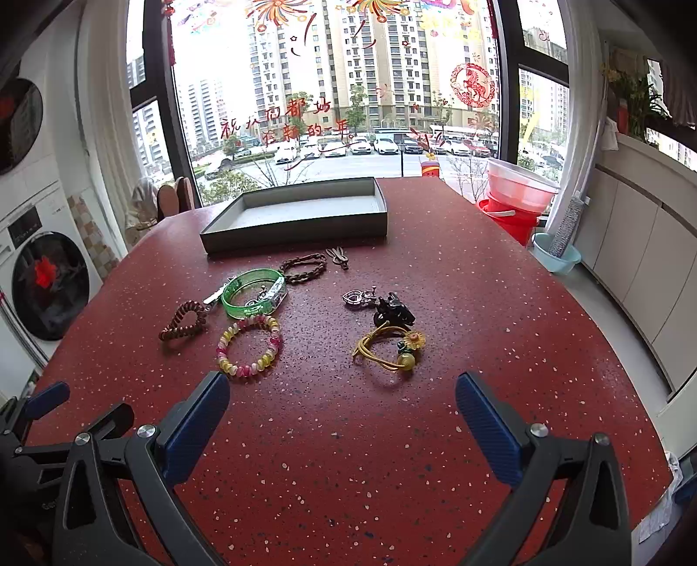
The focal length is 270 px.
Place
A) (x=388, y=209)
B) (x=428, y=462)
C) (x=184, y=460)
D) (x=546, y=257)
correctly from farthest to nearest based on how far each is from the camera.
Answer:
(x=546, y=257)
(x=388, y=209)
(x=428, y=462)
(x=184, y=460)

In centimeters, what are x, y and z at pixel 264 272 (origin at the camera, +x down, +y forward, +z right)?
(-3.0, 31.4, -9.3)

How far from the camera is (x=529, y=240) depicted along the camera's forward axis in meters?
1.075

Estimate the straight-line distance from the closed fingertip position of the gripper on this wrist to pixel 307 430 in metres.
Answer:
0.074

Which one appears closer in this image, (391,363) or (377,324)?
(391,363)

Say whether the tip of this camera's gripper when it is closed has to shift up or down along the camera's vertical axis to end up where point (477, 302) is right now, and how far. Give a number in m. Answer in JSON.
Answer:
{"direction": "up", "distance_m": 0.031}

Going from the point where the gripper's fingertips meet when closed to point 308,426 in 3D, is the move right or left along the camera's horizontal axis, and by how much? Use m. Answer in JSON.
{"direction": "left", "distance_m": 0.024}

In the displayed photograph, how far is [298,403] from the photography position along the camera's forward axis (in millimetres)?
188

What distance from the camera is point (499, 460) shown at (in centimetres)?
6.4

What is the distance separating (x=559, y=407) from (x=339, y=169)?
1.325m

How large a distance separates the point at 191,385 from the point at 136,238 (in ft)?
3.900

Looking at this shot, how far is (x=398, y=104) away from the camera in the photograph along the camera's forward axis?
3.333 feet

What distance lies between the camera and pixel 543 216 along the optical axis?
1193mm

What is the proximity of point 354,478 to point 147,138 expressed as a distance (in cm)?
169.8

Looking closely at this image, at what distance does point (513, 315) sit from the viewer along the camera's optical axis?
0.763ft

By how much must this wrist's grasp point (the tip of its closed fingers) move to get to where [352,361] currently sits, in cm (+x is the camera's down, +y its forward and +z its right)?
(1.6, 8.6, 0.8)

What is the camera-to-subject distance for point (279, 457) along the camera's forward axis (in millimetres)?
155

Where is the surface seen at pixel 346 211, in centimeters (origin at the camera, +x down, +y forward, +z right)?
(-15.4, 46.3, 0.8)

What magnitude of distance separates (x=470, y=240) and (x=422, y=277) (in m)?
0.128

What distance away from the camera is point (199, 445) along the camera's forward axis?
0.251 feet

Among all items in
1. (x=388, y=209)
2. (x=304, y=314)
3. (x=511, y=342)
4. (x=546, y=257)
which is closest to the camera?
(x=511, y=342)

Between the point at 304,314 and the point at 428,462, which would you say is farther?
the point at 304,314

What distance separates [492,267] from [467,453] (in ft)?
0.772

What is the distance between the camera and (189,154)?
44.79 inches

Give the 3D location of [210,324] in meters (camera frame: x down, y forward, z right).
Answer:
(0.029, 0.266, -0.142)

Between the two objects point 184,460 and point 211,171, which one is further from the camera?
point 211,171

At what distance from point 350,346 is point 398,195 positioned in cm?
40.2
